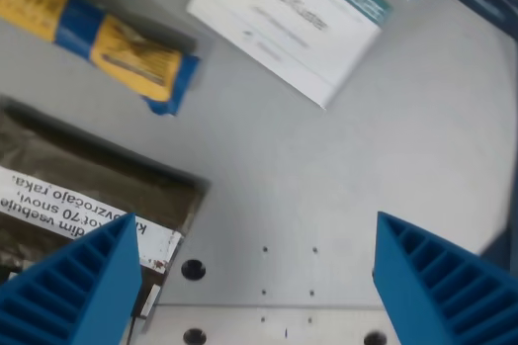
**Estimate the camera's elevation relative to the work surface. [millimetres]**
It's 380 millimeters up.

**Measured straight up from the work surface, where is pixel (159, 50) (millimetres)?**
Its height is 22 millimeters.

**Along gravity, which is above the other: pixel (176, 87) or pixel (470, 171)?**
Pixel (176, 87) is higher.

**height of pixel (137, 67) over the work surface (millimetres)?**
It's 32 millimeters up.

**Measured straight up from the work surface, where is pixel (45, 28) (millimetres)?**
It's 33 millimeters up.

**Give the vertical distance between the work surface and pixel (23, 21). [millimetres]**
It's 30 millimeters up.

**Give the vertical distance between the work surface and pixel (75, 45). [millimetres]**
Its height is 32 millimeters.

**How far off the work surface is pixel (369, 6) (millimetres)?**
It's 0 millimeters up.

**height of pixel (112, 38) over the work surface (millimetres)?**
Its height is 30 millimeters.

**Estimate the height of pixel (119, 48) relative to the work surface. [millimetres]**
It's 31 millimeters up.

